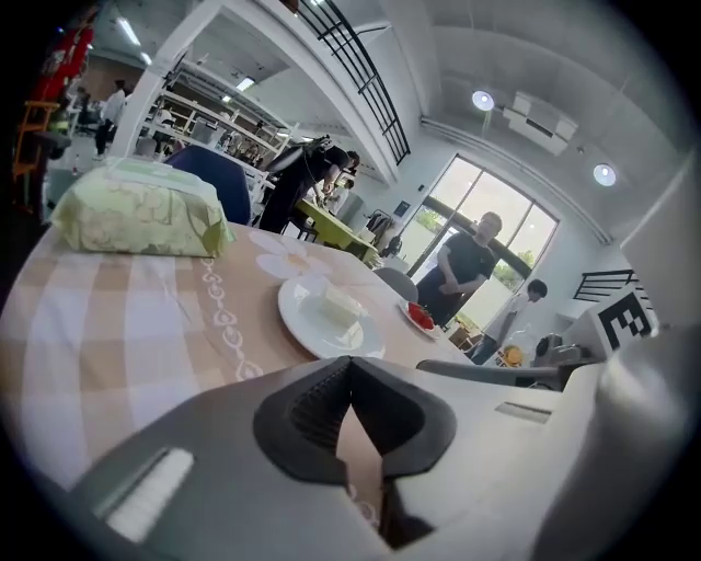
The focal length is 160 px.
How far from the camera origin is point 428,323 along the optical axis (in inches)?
15.43

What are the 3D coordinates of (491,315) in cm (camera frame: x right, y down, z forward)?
(344.5, 92.3, 329.9)

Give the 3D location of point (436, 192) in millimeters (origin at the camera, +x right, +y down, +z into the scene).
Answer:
(2340, -2328, 3938)

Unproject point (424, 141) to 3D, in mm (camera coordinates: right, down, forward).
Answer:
(2172, -4002, 3836)

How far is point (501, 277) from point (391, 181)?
12.843 ft

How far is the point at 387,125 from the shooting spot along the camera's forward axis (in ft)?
10.032

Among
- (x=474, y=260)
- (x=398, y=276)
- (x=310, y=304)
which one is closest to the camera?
(x=310, y=304)

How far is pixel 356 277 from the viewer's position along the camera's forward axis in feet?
1.334

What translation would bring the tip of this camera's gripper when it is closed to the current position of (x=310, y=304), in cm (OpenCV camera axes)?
(-5.8, -2.0, 9.0)

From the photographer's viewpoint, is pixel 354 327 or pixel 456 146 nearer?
pixel 354 327

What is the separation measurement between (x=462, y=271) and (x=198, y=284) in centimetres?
155.0

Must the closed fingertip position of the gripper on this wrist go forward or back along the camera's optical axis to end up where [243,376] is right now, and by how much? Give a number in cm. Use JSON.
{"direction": "back", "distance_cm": 2.4}

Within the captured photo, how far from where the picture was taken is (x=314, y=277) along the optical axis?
26.0 cm

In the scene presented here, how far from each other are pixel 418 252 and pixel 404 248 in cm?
40.2

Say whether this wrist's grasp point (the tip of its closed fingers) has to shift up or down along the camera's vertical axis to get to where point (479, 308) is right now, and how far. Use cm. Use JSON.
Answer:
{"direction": "down", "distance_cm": 71.2}

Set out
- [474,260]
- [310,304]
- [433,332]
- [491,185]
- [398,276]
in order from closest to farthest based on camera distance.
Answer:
1. [310,304]
2. [433,332]
3. [398,276]
4. [474,260]
5. [491,185]

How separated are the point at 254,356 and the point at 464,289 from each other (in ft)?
4.976

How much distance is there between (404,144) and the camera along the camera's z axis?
379.9cm

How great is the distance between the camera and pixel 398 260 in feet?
13.362

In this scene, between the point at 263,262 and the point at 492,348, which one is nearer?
the point at 263,262

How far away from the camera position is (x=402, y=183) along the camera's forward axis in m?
4.231

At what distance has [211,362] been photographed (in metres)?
0.079

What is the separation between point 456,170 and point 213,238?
5.484 m

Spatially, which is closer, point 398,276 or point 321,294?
point 321,294

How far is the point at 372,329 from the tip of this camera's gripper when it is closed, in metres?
0.133

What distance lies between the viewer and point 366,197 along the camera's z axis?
15.428 feet

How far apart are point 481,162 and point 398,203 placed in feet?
8.580
